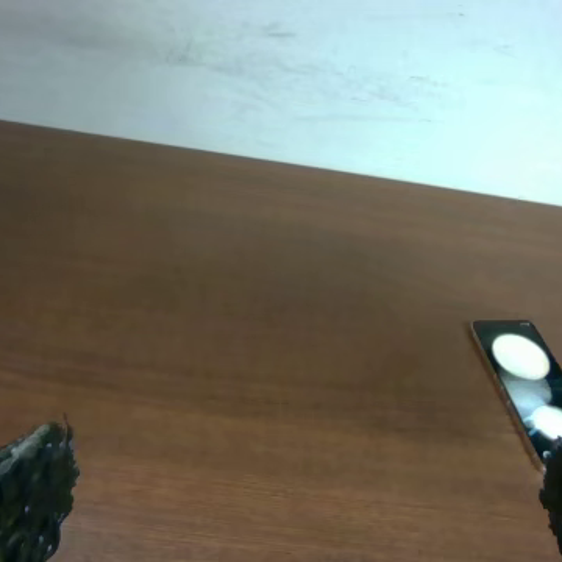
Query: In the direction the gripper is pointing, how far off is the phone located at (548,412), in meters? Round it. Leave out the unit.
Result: 0.28
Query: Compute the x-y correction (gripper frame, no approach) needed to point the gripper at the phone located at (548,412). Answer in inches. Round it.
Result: right by 8, down by 9
